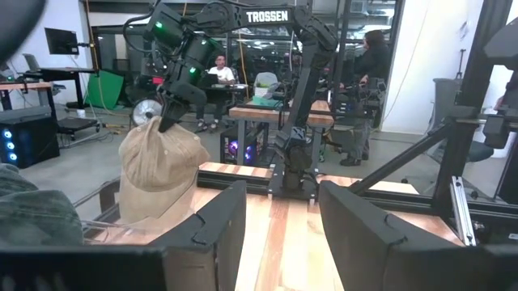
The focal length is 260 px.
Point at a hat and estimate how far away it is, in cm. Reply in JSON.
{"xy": [163, 157], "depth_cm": 46.9}
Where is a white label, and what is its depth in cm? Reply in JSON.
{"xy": [261, 16], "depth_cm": 53.4}
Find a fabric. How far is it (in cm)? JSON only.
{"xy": [40, 222], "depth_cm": 26.0}
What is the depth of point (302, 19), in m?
0.553
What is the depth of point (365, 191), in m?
0.692
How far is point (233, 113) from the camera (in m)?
1.958
